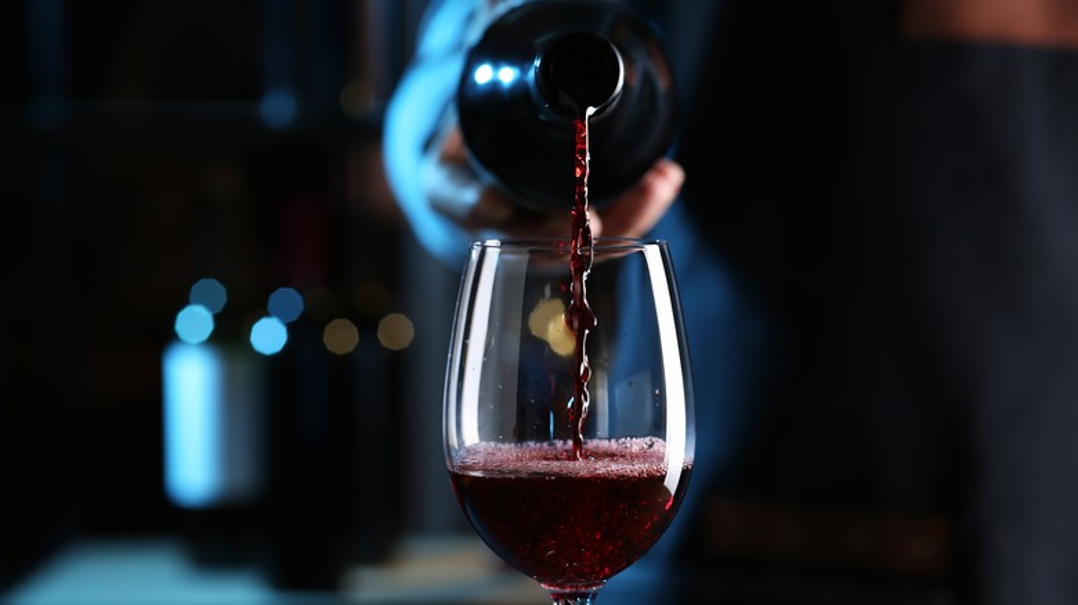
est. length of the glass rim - 2.5 inches.
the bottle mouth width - 1.1 inches.
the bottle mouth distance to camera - 25.1 inches.
